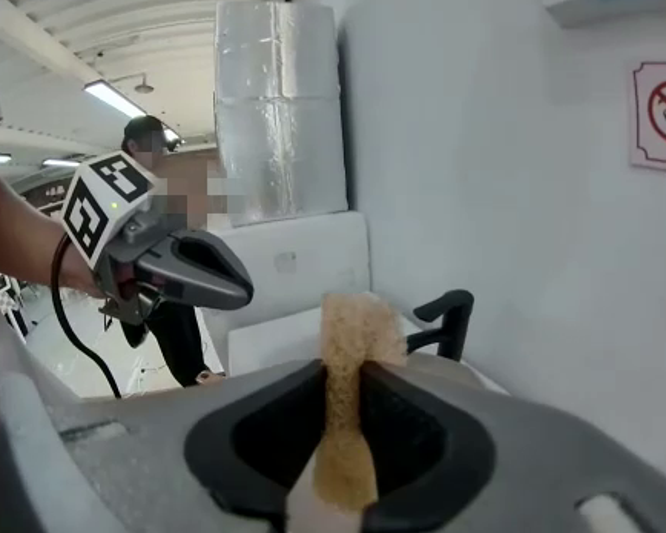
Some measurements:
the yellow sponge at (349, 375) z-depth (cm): 10
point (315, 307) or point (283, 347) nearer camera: point (283, 347)
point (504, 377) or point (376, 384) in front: point (376, 384)
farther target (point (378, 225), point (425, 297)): point (378, 225)
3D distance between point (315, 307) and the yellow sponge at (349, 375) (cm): 59
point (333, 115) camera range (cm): 61
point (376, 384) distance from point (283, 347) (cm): 46
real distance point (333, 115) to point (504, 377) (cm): 77
